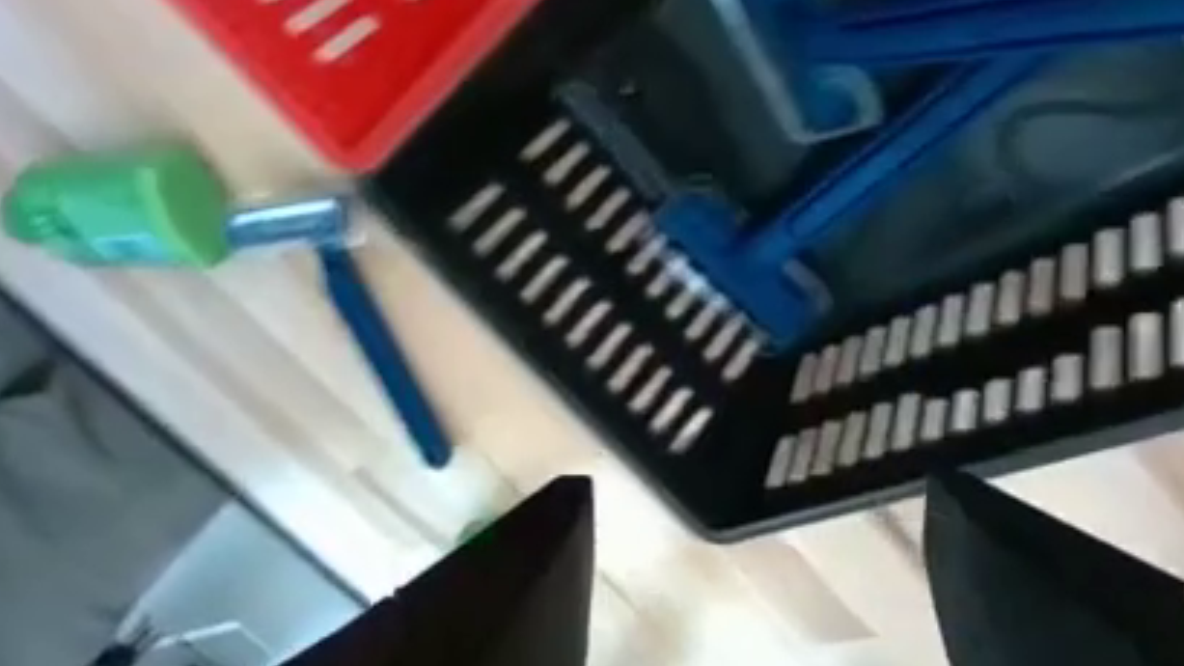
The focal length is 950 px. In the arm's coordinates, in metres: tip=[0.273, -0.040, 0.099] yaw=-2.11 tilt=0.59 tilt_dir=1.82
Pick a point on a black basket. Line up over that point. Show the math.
Black basket: at (1075, 285)
Going straight down, the gripper lands at: (984, 118)
Gap right in the image ≈ 0.025 m
Gap up in the image ≈ -0.018 m
Image right, in the arm's axes = (cos(yaw), sin(yaw)) = (cos(-2.11), sin(-2.11)) = (-0.513, -0.858)
Image up, in the arm's axes = (-sin(yaw), cos(yaw)) = (0.858, -0.513)
Move = gap right × image right + gap up × image up = 0.025 × (-0.513, -0.858) + (-0.018) × (0.858, -0.513) = (-0.028, -0.012) m
Target = tip + move = (0.273, -0.040) + (-0.028, -0.012) = (0.245, -0.052) m
Distance to move = √((-0.028)² + (-0.012)²) = 0.030 m
Lined up before the move (within 0.02 m)? 0.030 ≥ 0.02, so no
